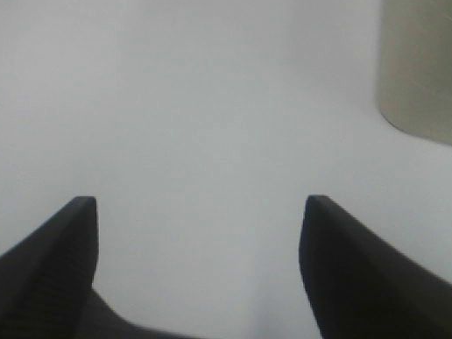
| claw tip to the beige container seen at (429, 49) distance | 24.2 cm. |
